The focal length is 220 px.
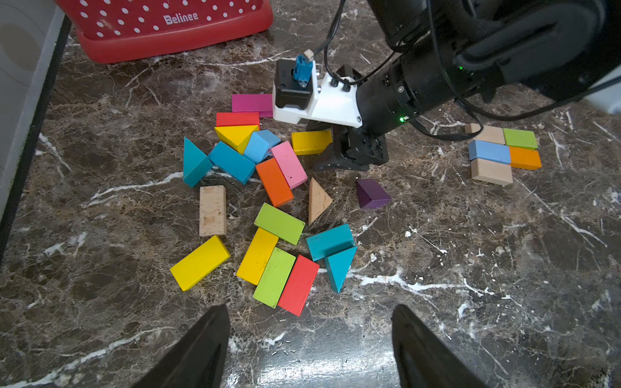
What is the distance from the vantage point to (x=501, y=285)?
311 mm

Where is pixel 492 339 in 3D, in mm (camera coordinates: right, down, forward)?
(248, 182, 289)

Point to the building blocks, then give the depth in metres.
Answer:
(279, 224), 0.279 metres

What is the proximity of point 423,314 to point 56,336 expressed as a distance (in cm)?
43.0

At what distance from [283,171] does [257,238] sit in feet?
0.298

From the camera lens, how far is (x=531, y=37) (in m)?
0.116

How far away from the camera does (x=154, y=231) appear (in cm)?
27.3

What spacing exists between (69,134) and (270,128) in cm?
26.8

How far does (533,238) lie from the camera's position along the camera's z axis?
0.337m

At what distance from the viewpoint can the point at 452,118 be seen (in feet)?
1.248

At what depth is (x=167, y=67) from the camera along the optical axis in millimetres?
337

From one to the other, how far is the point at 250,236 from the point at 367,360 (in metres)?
0.203

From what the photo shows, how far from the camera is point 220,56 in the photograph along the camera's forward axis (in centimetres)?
35.5

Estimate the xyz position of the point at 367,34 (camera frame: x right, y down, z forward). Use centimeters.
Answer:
(11.3, -28.3, 40.9)

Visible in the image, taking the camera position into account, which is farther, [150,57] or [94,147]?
[150,57]

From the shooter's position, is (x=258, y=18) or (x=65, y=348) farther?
(x=258, y=18)

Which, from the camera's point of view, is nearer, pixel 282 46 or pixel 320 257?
pixel 320 257

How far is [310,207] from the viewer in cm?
28.0
